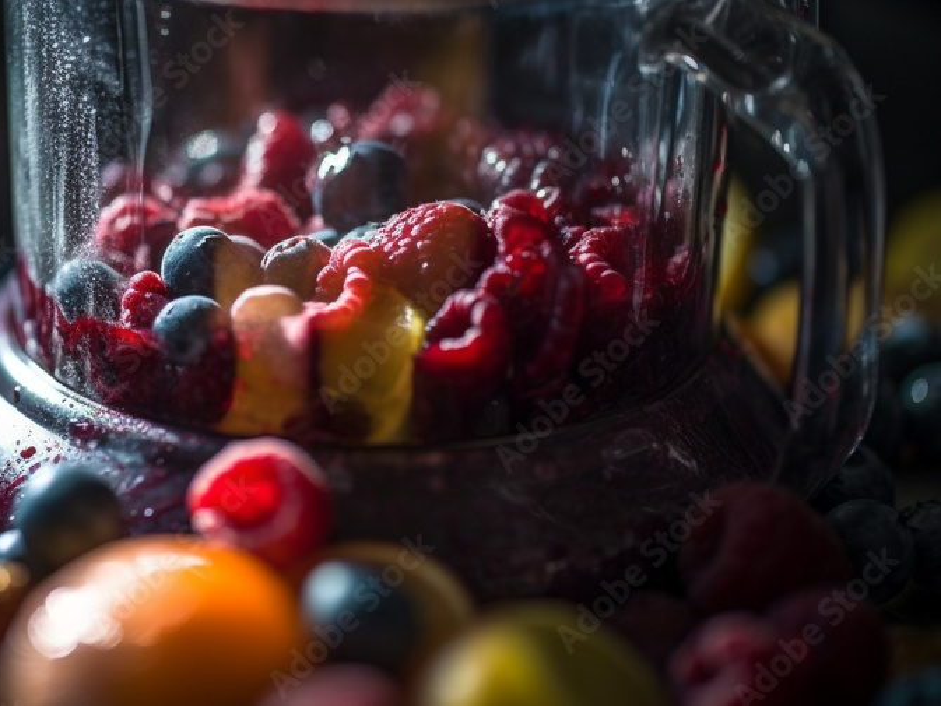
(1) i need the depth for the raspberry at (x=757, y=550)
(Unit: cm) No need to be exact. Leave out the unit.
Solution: 28
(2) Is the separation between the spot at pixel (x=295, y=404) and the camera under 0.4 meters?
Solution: Yes.
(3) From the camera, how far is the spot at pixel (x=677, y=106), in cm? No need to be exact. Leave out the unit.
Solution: 32
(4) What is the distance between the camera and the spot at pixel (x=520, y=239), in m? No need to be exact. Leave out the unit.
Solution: 0.29
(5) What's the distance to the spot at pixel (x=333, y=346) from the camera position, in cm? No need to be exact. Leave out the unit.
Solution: 28
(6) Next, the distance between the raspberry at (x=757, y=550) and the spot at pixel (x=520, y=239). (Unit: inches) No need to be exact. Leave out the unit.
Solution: 2
